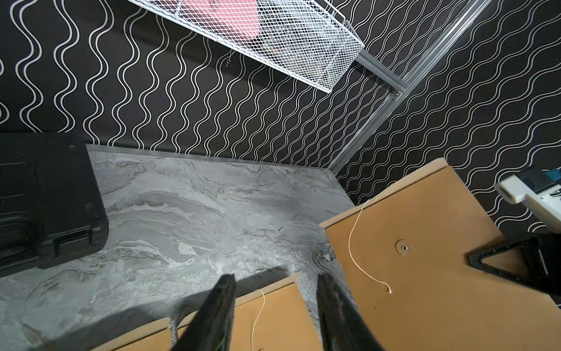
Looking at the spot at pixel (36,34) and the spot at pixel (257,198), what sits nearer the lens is the spot at pixel (36,34).
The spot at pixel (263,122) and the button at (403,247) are 18 inches apart.
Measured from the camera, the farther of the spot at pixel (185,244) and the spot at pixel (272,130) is the spot at pixel (272,130).
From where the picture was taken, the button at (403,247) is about 15 inches away.
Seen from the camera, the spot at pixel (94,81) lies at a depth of 15 inches.
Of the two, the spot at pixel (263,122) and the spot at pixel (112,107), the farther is the spot at pixel (263,122).
